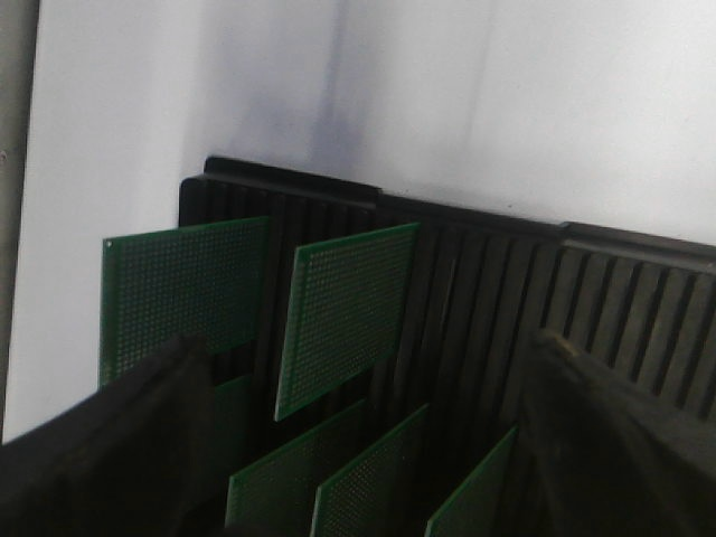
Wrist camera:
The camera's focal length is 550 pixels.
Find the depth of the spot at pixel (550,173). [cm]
Around 24.9 centimetres.
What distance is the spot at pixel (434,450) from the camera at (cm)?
I'd estimate 23.9 centimetres.
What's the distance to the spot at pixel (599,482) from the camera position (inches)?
About 3.3 inches.
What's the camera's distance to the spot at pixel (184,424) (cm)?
That's 10.2 centimetres.
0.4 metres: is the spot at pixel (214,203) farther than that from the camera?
No
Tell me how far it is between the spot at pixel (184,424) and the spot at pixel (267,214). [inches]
That's roughly 5.7 inches.
